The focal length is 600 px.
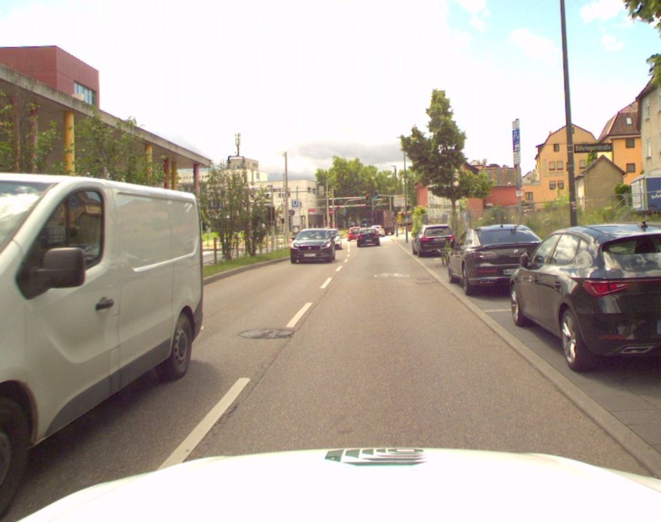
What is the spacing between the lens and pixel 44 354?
145 inches

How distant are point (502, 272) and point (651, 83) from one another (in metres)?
8.00

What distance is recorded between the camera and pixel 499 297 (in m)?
11.8

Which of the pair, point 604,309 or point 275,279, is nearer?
point 604,309

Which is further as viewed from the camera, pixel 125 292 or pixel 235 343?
pixel 235 343

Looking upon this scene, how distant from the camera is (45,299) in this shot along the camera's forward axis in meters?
3.70

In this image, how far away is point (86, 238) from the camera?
500 cm

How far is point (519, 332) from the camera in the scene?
26.8ft

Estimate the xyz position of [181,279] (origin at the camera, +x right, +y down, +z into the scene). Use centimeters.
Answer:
(-148, 17, 621)

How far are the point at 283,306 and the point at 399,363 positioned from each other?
514cm

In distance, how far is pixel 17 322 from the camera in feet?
11.4

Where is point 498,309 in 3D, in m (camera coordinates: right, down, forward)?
(2.92, 0.81, 10.34)

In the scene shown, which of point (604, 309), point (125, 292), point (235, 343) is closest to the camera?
point (125, 292)

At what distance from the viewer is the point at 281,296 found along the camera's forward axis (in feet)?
44.0

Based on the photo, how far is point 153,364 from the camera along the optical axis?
5.47m

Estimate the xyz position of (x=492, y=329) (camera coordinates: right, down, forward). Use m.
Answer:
(2.36, 0.96, 8.68)

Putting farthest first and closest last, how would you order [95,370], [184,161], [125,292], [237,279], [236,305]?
[184,161] > [237,279] > [236,305] > [125,292] > [95,370]

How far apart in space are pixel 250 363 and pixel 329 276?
37.3ft

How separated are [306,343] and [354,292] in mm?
5969

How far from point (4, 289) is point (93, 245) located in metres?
0.91

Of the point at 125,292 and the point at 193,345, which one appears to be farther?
the point at 193,345

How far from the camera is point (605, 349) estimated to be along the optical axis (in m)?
5.45

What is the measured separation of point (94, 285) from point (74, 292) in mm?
255
